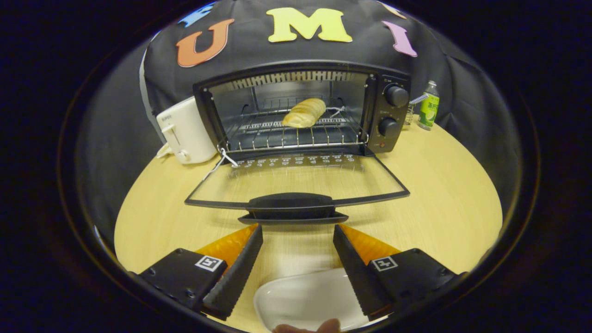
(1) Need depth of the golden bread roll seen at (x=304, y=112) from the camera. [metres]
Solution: 0.210 metres
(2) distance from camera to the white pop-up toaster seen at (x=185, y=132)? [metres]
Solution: 0.223 metres
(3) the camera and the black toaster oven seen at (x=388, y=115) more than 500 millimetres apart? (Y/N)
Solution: N
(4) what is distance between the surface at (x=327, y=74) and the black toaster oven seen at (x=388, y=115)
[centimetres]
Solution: 12.1 centimetres
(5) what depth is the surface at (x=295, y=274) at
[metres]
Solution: 0.119 metres
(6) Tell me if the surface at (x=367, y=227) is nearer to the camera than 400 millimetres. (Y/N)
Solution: Y
